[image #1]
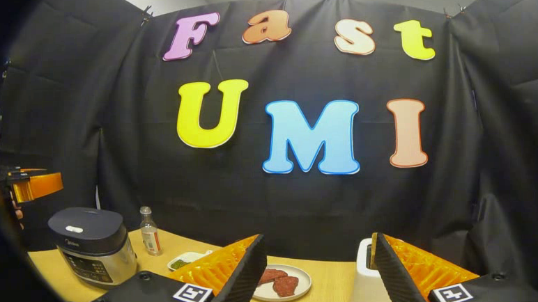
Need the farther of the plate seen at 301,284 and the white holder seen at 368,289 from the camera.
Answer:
The plate is further away.
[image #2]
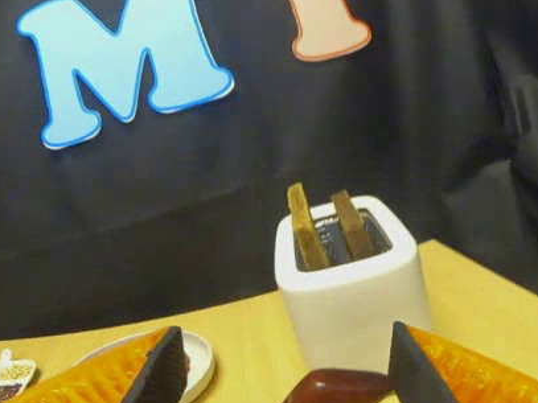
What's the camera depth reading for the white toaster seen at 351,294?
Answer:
Approximately 31.9 centimeters.
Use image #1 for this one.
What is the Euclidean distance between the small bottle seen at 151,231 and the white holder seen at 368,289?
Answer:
I'd say 68.0 centimeters.
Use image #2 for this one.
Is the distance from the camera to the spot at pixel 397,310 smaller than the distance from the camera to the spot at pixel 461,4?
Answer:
yes
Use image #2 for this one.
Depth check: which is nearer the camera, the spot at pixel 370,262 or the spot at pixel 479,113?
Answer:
the spot at pixel 370,262
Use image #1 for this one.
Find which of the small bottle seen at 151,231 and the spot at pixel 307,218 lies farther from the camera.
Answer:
It's the spot at pixel 307,218.
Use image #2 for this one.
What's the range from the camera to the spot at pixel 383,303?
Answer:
It's about 32.3 centimeters away.
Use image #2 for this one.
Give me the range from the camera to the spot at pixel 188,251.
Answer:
It's 72.5 centimeters away.
